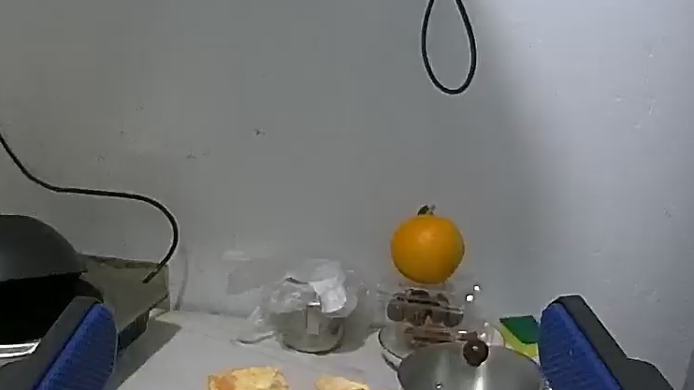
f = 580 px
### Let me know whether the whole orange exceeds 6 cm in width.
yep

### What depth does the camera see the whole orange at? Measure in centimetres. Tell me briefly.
Depth: 70.2 cm.

